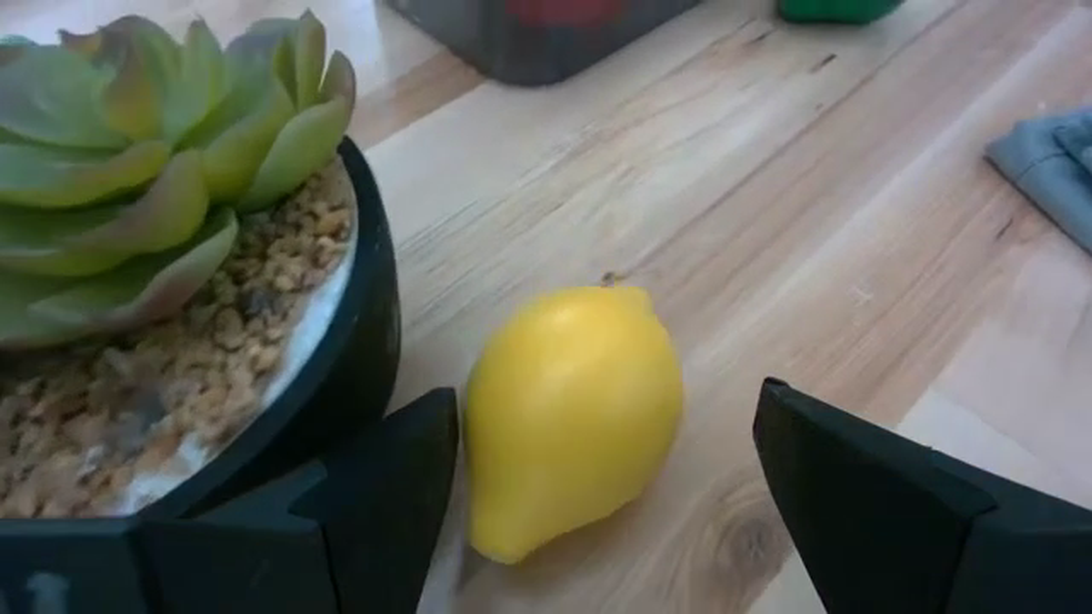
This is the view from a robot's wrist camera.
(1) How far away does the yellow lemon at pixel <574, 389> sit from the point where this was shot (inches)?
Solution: I'd estimate 3.9 inches.
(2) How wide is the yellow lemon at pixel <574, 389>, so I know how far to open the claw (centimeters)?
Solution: Looks like 4.2 centimeters.
